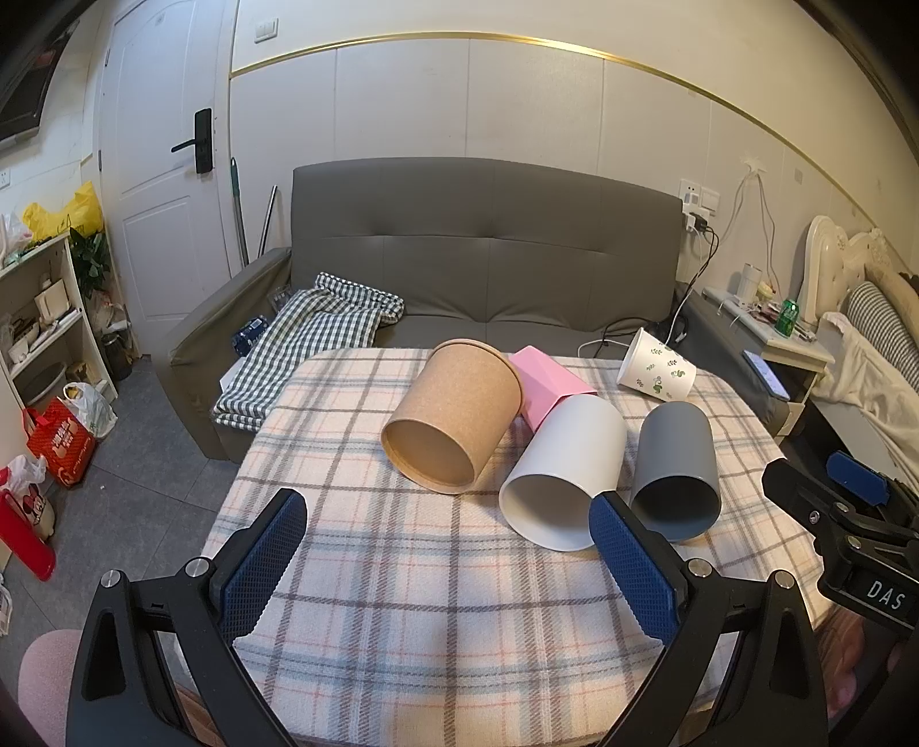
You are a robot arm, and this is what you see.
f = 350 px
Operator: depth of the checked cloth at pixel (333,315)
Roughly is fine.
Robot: Maybe 78 centimetres.
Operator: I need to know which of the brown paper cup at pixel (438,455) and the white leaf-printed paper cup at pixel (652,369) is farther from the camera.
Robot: Probably the white leaf-printed paper cup.
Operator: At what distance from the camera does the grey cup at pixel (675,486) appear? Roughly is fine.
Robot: The camera is 24 centimetres from the grey cup at pixel (675,486).
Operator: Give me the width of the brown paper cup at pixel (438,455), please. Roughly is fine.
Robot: Around 7 centimetres across.
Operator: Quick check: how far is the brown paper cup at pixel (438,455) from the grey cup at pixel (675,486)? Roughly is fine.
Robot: That's roughly 20 centimetres.
